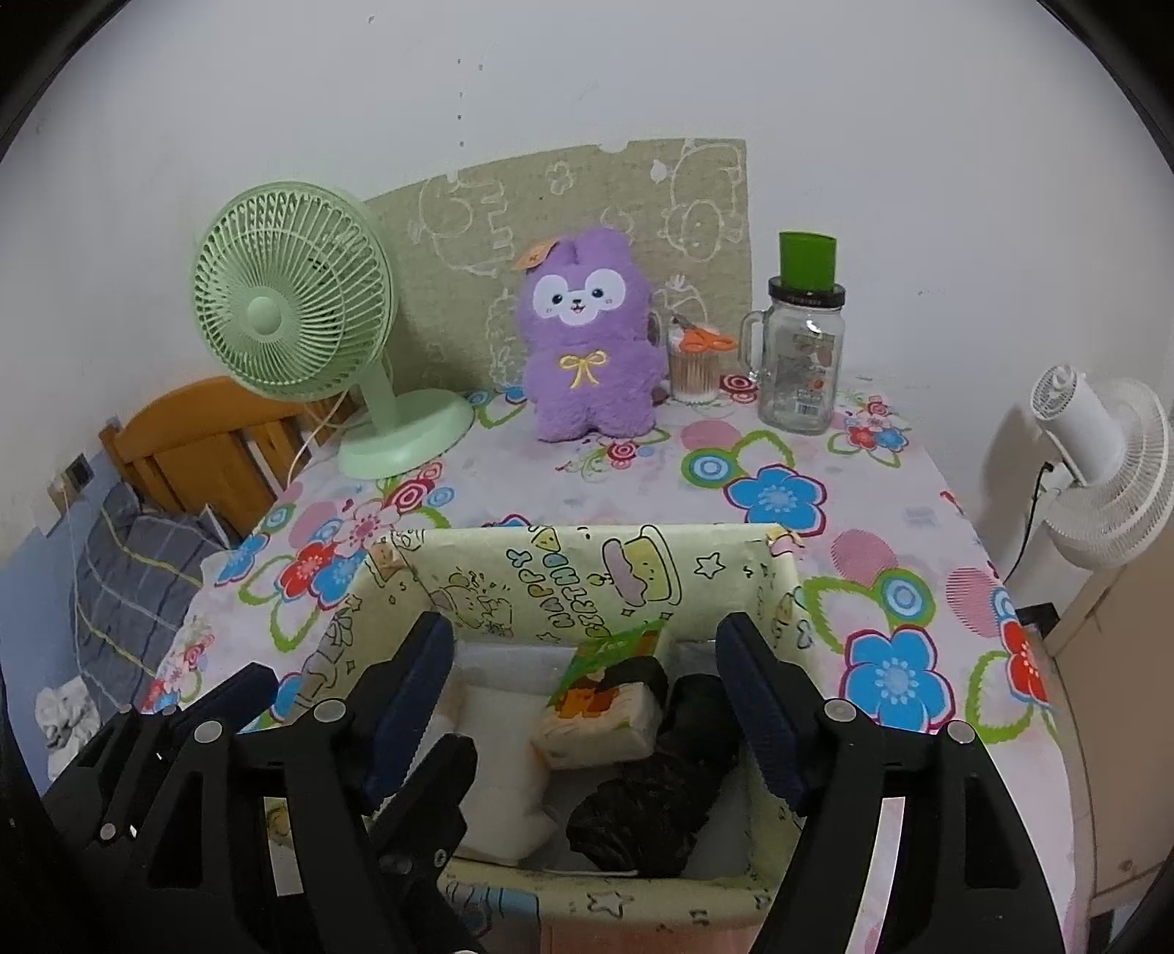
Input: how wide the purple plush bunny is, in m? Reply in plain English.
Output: 0.132m
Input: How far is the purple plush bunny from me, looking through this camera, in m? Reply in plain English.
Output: It's 0.394m away.
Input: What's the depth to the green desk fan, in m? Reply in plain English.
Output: Somewhere near 0.289m.
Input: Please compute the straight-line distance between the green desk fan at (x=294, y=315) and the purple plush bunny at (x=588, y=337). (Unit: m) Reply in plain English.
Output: Looks like 0.261m.
